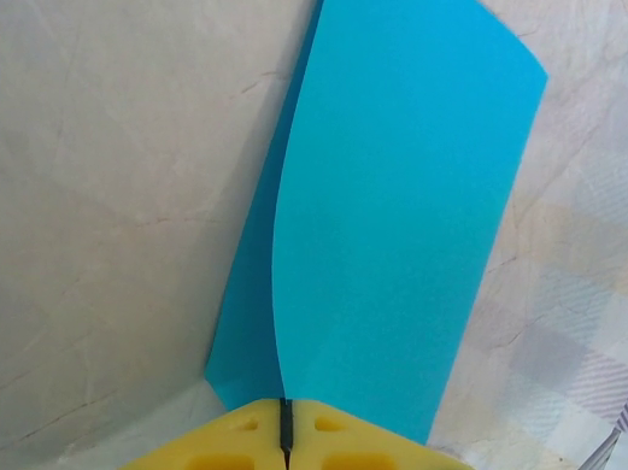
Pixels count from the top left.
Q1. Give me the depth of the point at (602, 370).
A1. 16.2 inches

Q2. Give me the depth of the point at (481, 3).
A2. 4.8 inches

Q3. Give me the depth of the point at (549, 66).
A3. 6.3 inches

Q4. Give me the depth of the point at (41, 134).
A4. 2.5 inches

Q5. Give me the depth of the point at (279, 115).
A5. 3.6 inches

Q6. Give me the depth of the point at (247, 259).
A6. 3.8 inches

